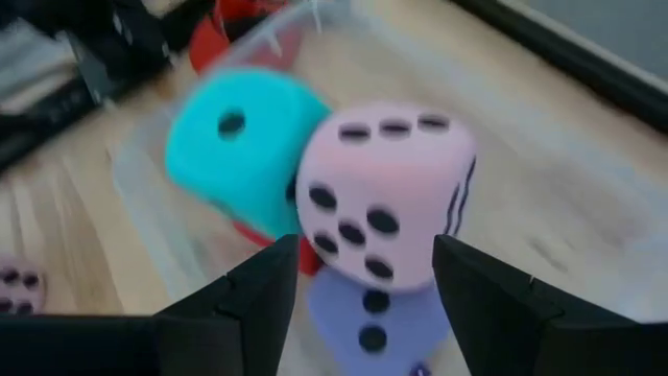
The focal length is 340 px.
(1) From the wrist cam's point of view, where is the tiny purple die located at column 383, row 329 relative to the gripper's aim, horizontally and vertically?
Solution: Right: 2 cm, down: 9 cm.
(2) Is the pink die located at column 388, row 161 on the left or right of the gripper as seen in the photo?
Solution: Right.
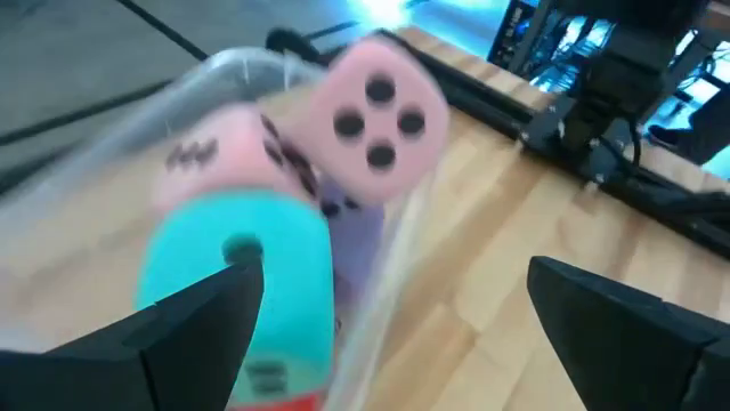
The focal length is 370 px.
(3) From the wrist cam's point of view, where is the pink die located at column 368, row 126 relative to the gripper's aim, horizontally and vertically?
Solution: Left: 1 cm, up: 3 cm.
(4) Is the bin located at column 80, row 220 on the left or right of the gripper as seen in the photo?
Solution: Left.
